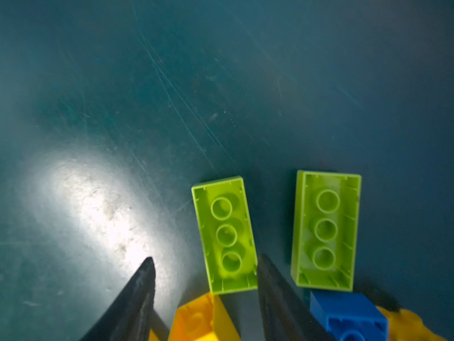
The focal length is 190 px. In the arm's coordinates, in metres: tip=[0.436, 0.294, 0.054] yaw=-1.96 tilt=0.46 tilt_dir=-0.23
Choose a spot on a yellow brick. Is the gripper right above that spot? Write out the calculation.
Yellow brick: at (199, 322)
Where the gripper would land: (202, 246)
Offset right in the picture ~ -0.003 m
Offset up in the picture ~ -0.041 m
Picture right, in the arm's axes = (cos(yaw), sin(yaw)) = (cos(-1.96), sin(-1.96)) = (-0.379, -0.925)
Picture up, in the arm's axes = (-sin(yaw), cos(yaw)) = (0.925, -0.379)
Move = offset right * picture right + offset up * picture up = -0.003 * (-0.379, -0.925) + (-0.041) * (0.925, -0.379) = (-0.037, 0.018) m
New position = tip + move = (0.436, 0.294) + (-0.037, 0.018) = (0.399, 0.312) m
Length of the move = sqrt((-0.037)**2 + 0.018**2) = 0.041 m
Lined up (within 0.02 m)? 0.041 >= 0.02, so no
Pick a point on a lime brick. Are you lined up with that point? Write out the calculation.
Lime brick: at (224, 236)
Where the gripper would land: (202, 246)
Offset right in the picture ~ 0.013 m
Offset up in the picture ~ 0.005 m
Picture right, in the arm's axes = (cos(yaw), sin(yaw)) = (cos(-1.96), sin(-1.96)) = (-0.379, -0.925)
Picture up, in the arm's axes = (-sin(yaw), cos(yaw)) = (0.925, -0.379)
Move = offset right * picture right + offset up * picture up = 0.013 * (-0.379, -0.925) + 0.005 * (0.925, -0.379) = (0.000, -0.014) m
New position = tip + move = (0.436, 0.294) + (0.000, -0.014) = (0.436, 0.280) m
Length of the move = sqrt(0.000**2 + (-0.014)**2) = 0.014 m
Lined up (within 0.02 m)? 0.014 < 0.02, so yes
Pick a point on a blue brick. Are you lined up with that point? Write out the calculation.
Blue brick: at (350, 319)
Where the gripper would land: (202, 246)
Offset right in the picture ~ 0.081 m
Offset up in the picture ~ -0.033 m
Picture right, in the arm's axes = (cos(yaw), sin(yaw)) = (cos(-1.96), sin(-1.96)) = (-0.379, -0.925)
Picture up, in the arm's axes = (-sin(yaw), cos(yaw)) = (0.925, -0.379)
Move = offset right * picture right + offset up * picture up = 0.081 * (-0.379, -0.925) + (-0.033) * (0.925, -0.379) = (-0.061, -0.062) m
New position = tip + move = (0.436, 0.294) + (-0.061, -0.062) = (0.375, 0.232) m
Length of the move = sqrt((-0.061)**2 + (-0.062)**2) = 0.087 m
Lined up (within 0.02 m)? 0.087 >= 0.02, so no
